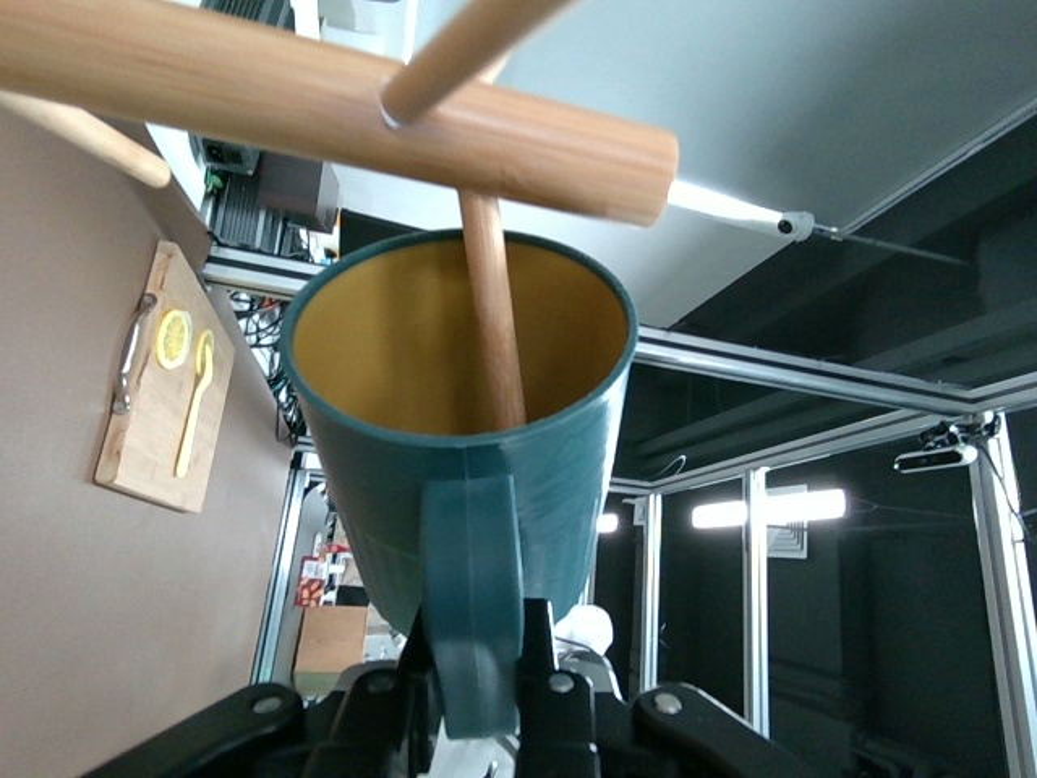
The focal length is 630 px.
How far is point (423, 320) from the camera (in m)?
0.179
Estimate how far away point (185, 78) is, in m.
0.125
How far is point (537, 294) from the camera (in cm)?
17.8
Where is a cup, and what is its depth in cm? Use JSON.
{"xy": [470, 519], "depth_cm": 11.8}
